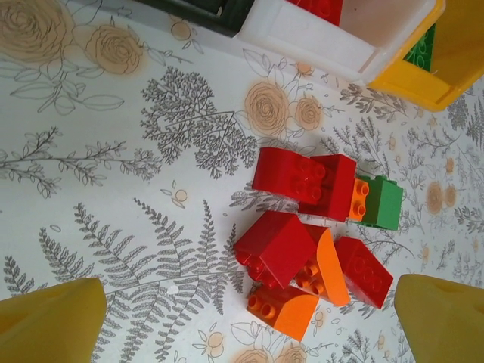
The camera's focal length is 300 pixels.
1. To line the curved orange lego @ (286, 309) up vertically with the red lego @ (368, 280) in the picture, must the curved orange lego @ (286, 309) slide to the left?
no
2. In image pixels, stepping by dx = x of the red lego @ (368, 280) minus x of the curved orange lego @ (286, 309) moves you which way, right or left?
right
